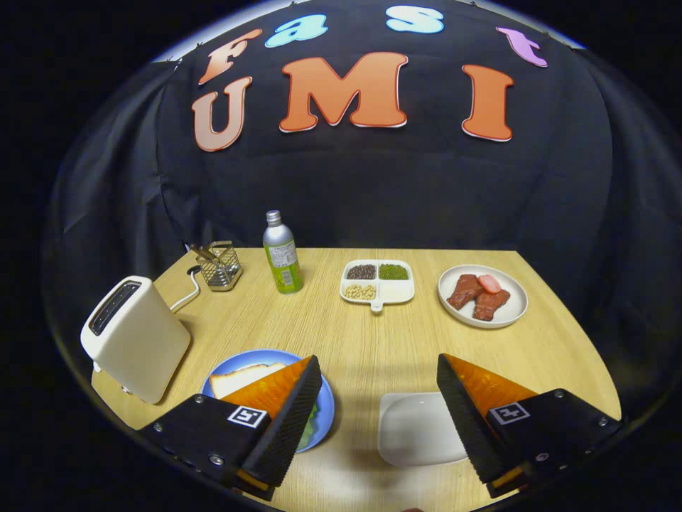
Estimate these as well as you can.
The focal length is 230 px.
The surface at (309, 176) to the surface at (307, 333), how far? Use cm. 51.4 cm
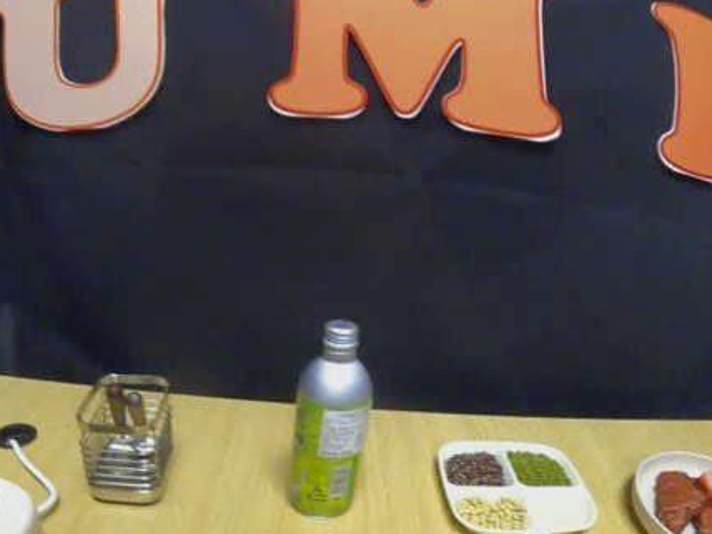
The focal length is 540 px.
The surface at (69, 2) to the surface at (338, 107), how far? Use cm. 43.2 cm
